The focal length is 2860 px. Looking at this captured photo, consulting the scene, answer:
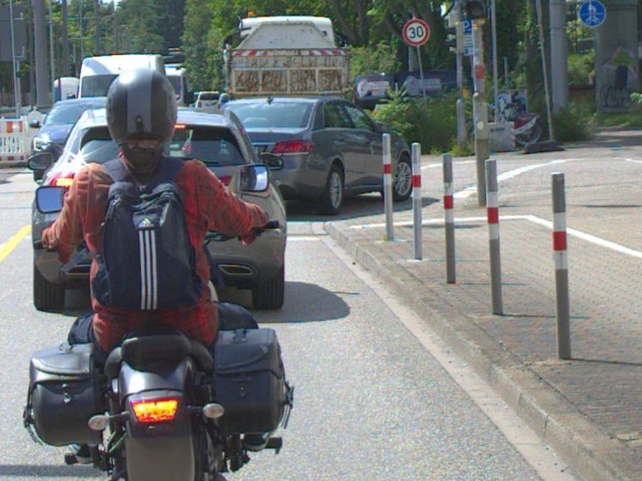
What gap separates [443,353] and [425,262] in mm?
6946

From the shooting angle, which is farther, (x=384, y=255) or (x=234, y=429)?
(x=384, y=255)

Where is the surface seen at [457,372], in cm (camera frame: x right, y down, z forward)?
(75, 72, 1588)

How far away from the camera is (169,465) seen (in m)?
8.60

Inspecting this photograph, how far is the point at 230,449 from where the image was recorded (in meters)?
8.90

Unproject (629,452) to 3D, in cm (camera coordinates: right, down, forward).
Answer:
(124, 85, 1158)

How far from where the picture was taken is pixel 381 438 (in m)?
13.0

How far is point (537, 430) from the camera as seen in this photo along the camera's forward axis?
13.3 metres

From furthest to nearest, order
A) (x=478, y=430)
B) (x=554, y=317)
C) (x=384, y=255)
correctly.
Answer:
(x=384, y=255) > (x=554, y=317) > (x=478, y=430)

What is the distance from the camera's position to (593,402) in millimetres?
13406

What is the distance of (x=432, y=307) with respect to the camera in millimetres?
20382

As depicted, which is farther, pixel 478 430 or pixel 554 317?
pixel 554 317

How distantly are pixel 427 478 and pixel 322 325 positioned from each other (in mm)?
7134

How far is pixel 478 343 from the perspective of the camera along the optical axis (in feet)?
56.4

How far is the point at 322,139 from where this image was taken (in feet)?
113

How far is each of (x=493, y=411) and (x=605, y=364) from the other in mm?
923

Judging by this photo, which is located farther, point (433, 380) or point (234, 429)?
point (433, 380)

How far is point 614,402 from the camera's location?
13.2 m

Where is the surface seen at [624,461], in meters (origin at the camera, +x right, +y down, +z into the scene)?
(1.19, 0.86, 11.28)

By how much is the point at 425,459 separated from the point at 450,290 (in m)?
8.20

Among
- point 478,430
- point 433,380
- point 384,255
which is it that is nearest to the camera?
point 478,430

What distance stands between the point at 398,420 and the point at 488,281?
24.9ft

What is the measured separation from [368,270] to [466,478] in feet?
41.9
